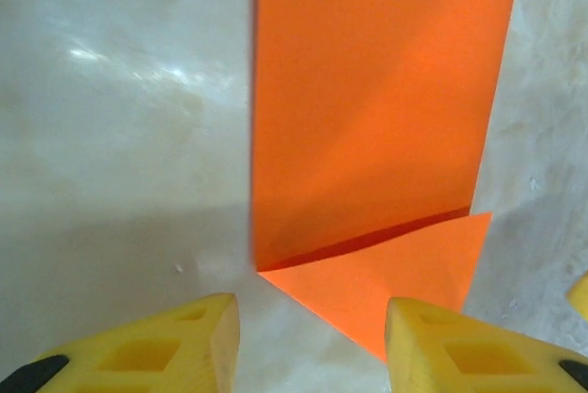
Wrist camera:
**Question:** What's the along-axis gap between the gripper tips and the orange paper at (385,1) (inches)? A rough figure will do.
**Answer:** 2 in.

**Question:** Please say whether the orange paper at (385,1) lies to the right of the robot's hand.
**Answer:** Yes.

